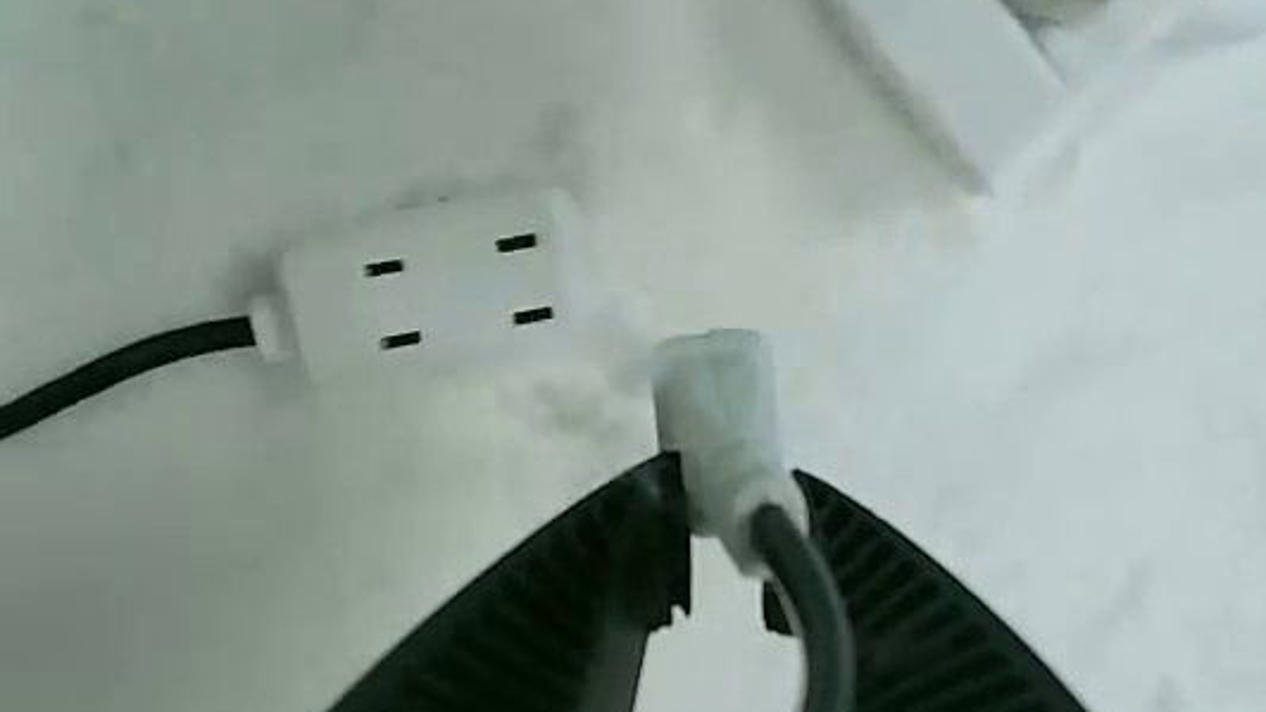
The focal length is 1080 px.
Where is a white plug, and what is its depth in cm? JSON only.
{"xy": [715, 410], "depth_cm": 13.6}
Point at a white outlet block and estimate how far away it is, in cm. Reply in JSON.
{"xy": [429, 284], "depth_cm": 19.5}
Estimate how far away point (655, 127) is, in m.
0.197
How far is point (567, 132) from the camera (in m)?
0.196
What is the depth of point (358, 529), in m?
0.196
